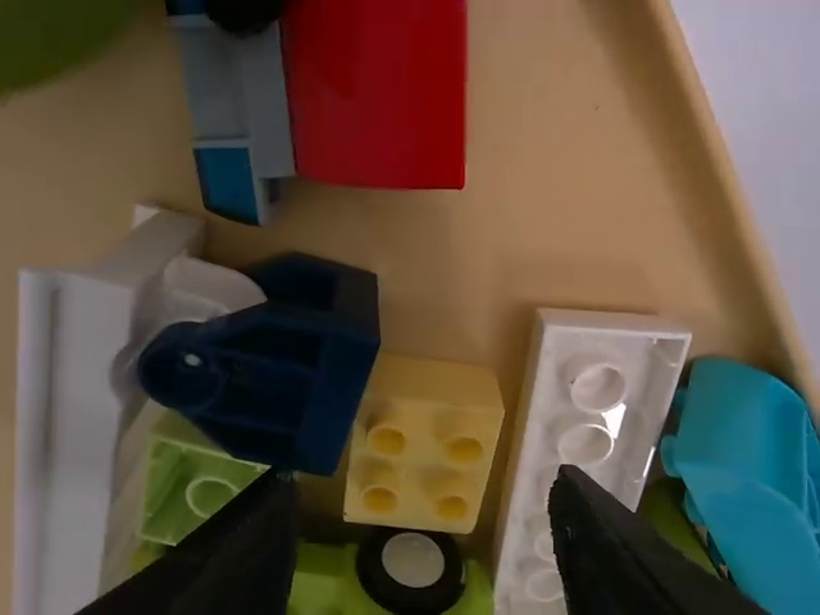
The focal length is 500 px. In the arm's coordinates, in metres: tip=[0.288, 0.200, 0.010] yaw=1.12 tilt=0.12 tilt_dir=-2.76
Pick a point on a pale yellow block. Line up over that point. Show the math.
Pale yellow block: pixel (423, 442)
Spot straight below the gripper: (430, 439)
Offset right in the picture ≈ -0.002 m
Offset up in the picture ≈ -0.001 m
Picture right, in the arm's axes = (cos(yaw), sin(yaw)) = (cos(1.12), sin(1.12)) = (0.436, 0.900)
Picture up, in the arm's axes = (-sin(yaw), cos(yaw)) = (-0.900, 0.436)
Move = offset right × picture right + offset up × picture up = -0.002 × (0.436, 0.900) + (-0.001) × (-0.900, 0.436) = (0.000, -0.002) m
New position = tip + move = (0.288, 0.200) + (0.000, -0.002) = (0.288, 0.198) m
Length of the move = √(0.000² + (-0.002)²) = 0.002 m
Already lined up (within 0.02 m)? 0.002 < 0.02, so yes
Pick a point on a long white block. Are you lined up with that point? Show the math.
Long white block: pixel (583, 442)
Spot straight below the gripper: (430, 439)
Offset right in the picture ≈ 0.037 m
Offset up in the picture ≈ -0.009 m
Picture right, in the arm's axes = (cos(yaw), sin(yaw)) = (cos(1.12), sin(1.12)) = (0.436, 0.900)
Picture up, in the arm's axes = (-sin(yaw), cos(yaw)) = (-0.900, 0.436)
Move = offset right × picture right + offset up × picture up = 0.037 × (0.436, 0.900) + (-0.009) × (-0.900, 0.436) = (0.024, 0.029) m
New position = tip + move = (0.288, 0.200) + (0.024, 0.029) = (0.312, 0.229) m
Length of the move = √(0.024² + 0.029²) = 0.038 m
Lined up (within 0.02 m)? 0.038 ≥ 0.02, so no
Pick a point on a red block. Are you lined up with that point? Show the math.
Red block: pixel (378, 96)
Spot straight below the gripper: (430, 439)
Offset right in the picture ≈ -0.007 m
Offset up in the picture ≈ 0.070 m
Picture right, in the arm's axes = (cos(yaw), sin(yaw)) = (cos(1.12), sin(1.12)) = (0.436, 0.900)
Picture up, in the arm's axes = (-sin(yaw), cos(yaw)) = (-0.900, 0.436)
Move = offset right × picture right + offset up × picture up = -0.007 × (0.436, 0.900) + 0.070 × (-0.900, 0.436) = (-0.066, 0.024) m
New position = tip + move = (0.288, 0.200) + (-0.066, 0.024) = (0.222, 0.224) m
Length of the move = √((-0.066)² + 0.024²) = 0.070 m
Lined up (within 0.02 m)? 0.070 ≥ 0.02, so no
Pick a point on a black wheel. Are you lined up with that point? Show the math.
Black wheel: pixel (410, 569)
Spot straight below the gripper: (430, 439)
Offset right in the picture ≈ -0.005 m
Offset up in the picture ≈ -0.044 m
Picture right, in the arm's axes = (cos(yaw), sin(yaw)) = (cos(1.12), sin(1.12)) = (0.436, 0.900)
Picture up, in the arm's axes = (-sin(yaw), cos(yaw)) = (-0.900, 0.436)
Move = offset right × picture right + offset up × picture up = -0.005 × (0.436, 0.900) + (-0.044) × (-0.900, 0.436) = (0.037, -0.024) m
New position = tip + move = (0.288, 0.200) + (0.037, -0.024) = (0.325, 0.176) m
Length of the move = √(0.037² + (-0.024)²) = 0.044 m
Lined up (within 0.02 m)? 0.044 ≥ 0.02, so no
